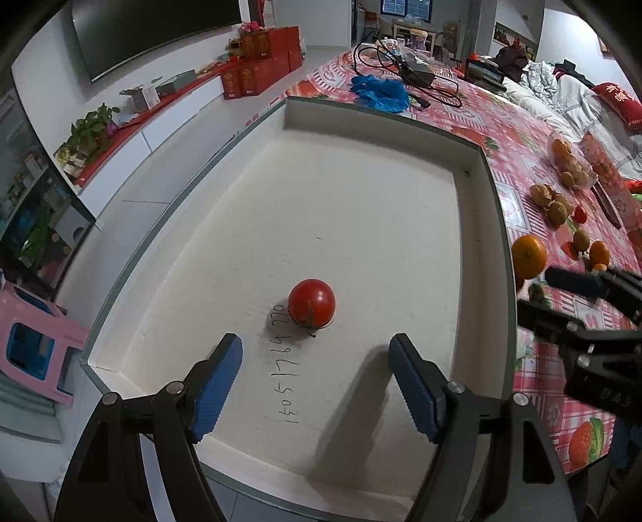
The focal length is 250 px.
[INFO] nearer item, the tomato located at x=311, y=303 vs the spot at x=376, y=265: The tomato located at x=311, y=303.
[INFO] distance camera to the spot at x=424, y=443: 94 millimetres.
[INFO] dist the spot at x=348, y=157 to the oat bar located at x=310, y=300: Not in this picture.
